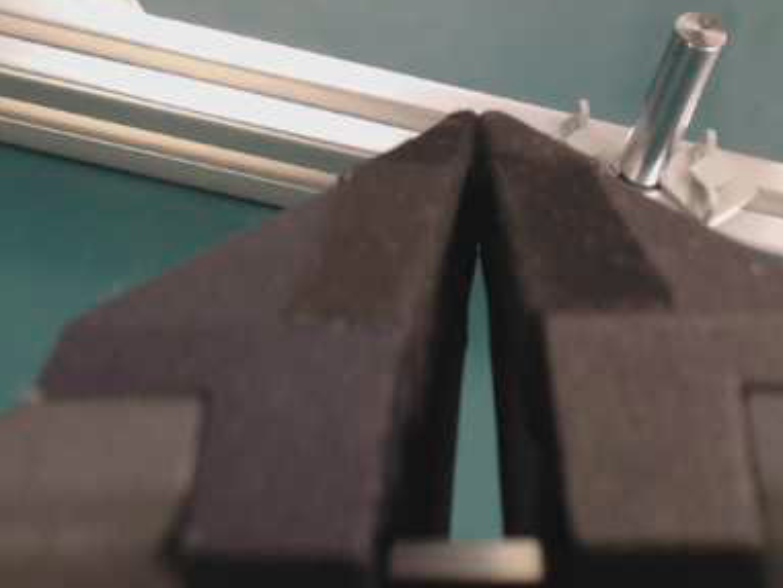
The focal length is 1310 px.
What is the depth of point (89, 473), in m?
0.069
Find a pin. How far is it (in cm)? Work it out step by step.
Position in the image: (675, 97)
Edge pixels: (649, 91), (696, 111)
Span in the image = √((696 - 649)² + (111 - 91)²) = 51 px
Real span ≈ 1.2 cm
Distance = focal length · real span / span in the image = 1310 · 1.2 / 51 = 30.8 cm
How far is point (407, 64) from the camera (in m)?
0.386
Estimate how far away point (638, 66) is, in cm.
40.0
